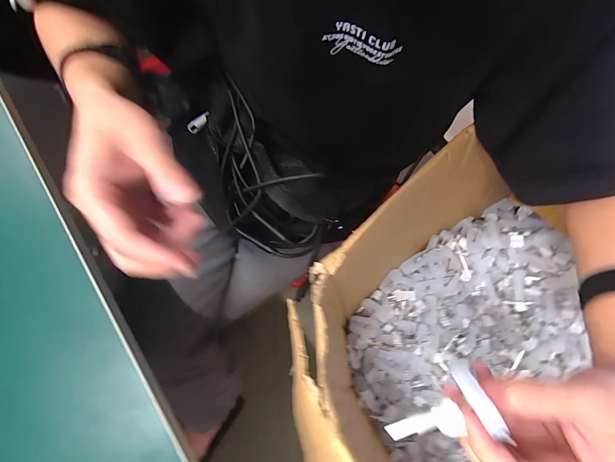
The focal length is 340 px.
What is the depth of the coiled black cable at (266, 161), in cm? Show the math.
Opposite edges: (222, 74), (313, 257)
Real span: about 25.4 cm
Span in pixels = sqrt((313 - 222)^2 + (257 - 74)^2) = 204 px
Depth = focal length * real span / span in pixels = 340 * 25.4 / 204 = 42.3 cm
